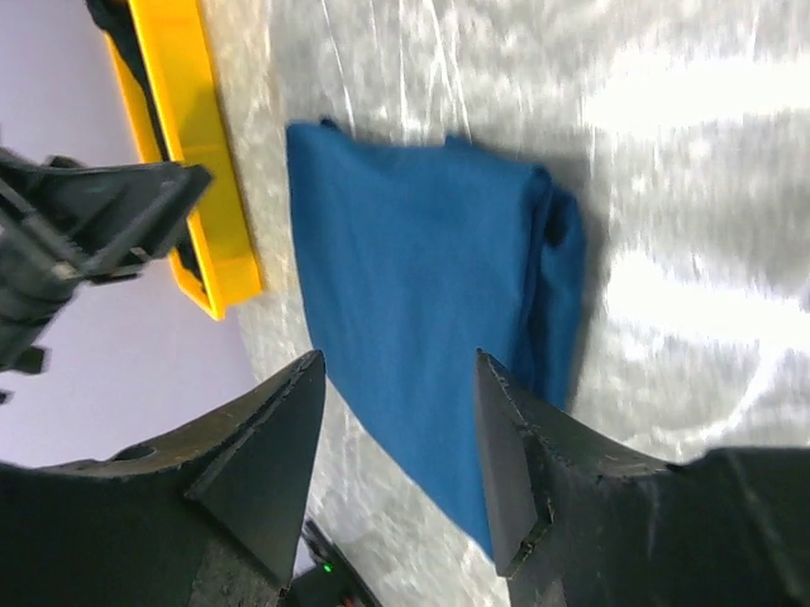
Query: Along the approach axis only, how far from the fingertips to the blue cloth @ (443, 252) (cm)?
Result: Around 8.6 centimeters to go.
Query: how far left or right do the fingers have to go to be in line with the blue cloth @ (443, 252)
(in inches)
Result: Should be 0.7 inches to the right.
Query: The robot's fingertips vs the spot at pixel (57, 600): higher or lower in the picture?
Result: The robot's fingertips are higher in the picture.
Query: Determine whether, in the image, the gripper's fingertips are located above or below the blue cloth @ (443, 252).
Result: In the image, the gripper's fingertips are below the blue cloth @ (443, 252).
